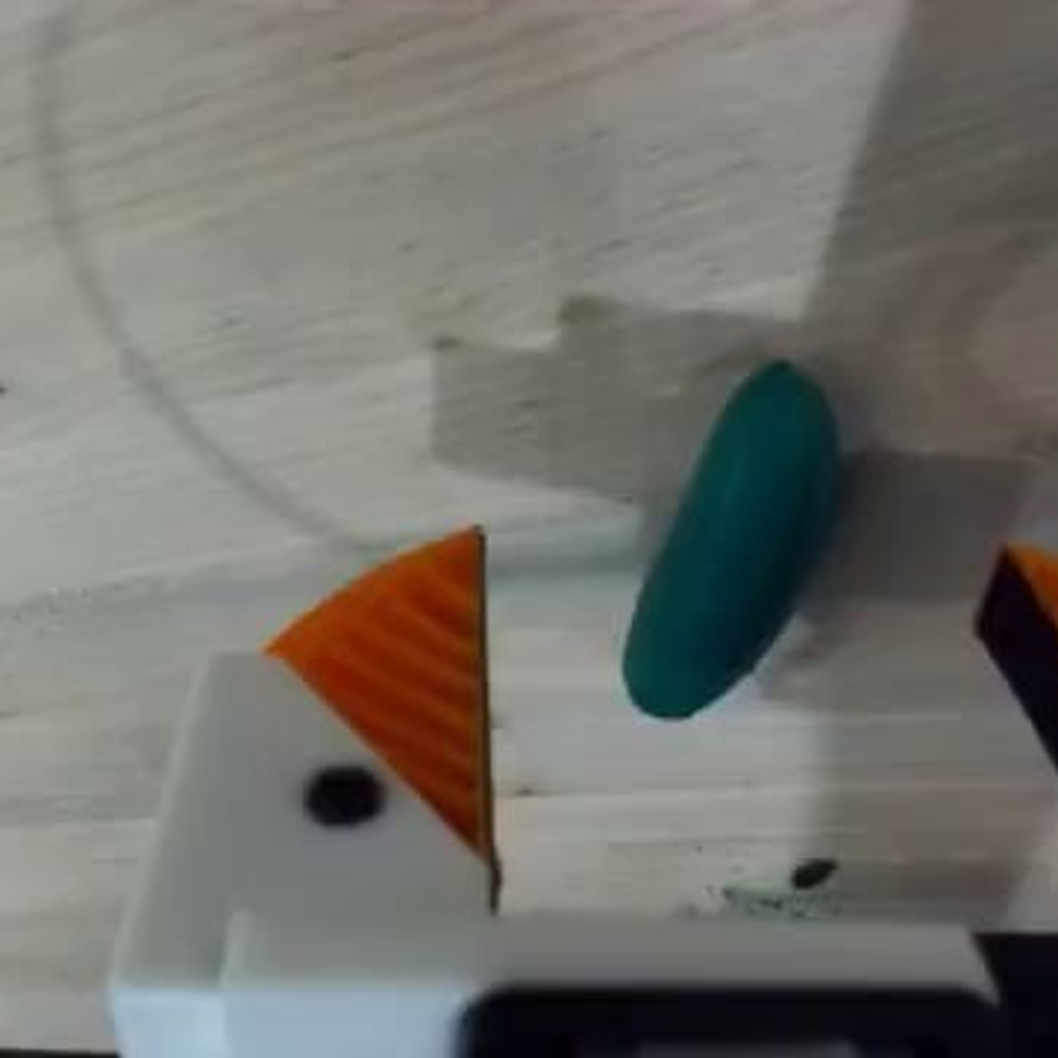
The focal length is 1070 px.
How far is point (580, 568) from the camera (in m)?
0.27
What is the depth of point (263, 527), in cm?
28.7
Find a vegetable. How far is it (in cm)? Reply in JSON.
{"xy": [730, 542], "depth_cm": 21.4}
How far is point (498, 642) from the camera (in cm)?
28.7
